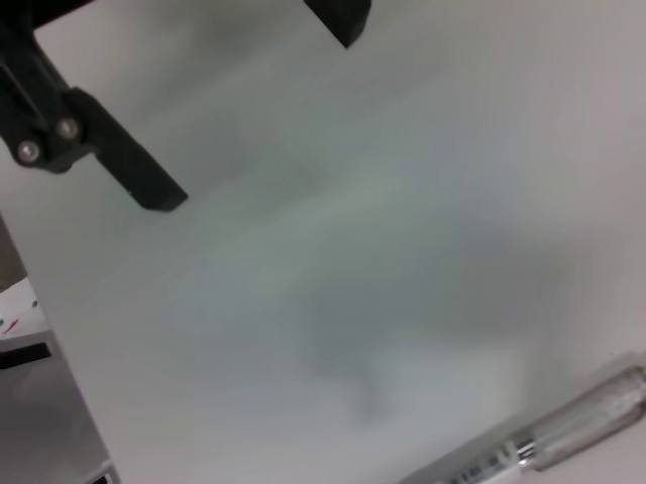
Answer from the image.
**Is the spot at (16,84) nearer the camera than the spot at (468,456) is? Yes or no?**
Yes

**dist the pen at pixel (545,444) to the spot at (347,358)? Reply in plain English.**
From the pen at pixel (545,444) to the spot at (347,358) it is 0.075 metres.

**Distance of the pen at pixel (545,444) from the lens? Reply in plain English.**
The camera sees the pen at pixel (545,444) at a depth of 0.216 metres.

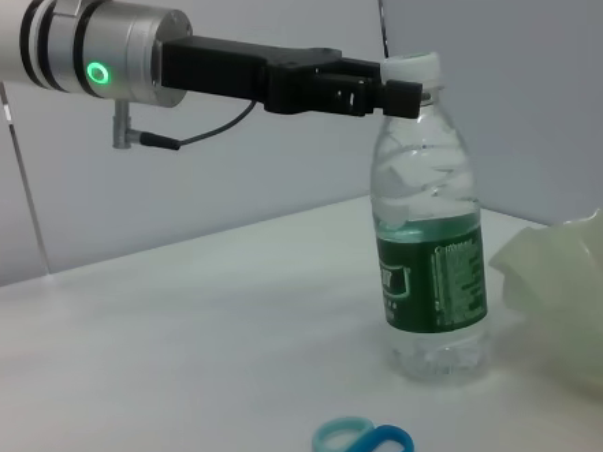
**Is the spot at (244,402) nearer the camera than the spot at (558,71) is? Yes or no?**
Yes

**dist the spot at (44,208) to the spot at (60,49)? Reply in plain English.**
From the spot at (44,208) to the spot at (60,49) it is 0.383 metres.

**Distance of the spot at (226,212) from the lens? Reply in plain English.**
The camera sees the spot at (226,212) at a depth of 0.892 metres.

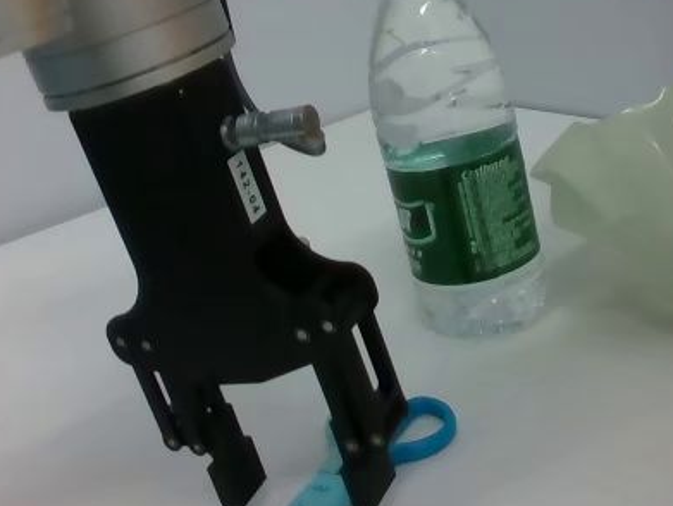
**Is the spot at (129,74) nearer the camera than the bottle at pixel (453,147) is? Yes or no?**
Yes

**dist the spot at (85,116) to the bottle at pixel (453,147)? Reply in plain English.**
From the spot at (85,116) to the bottle at pixel (453,147) it is 0.179 metres.

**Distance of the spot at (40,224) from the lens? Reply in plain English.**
The camera sees the spot at (40,224) at a depth of 0.832 metres.

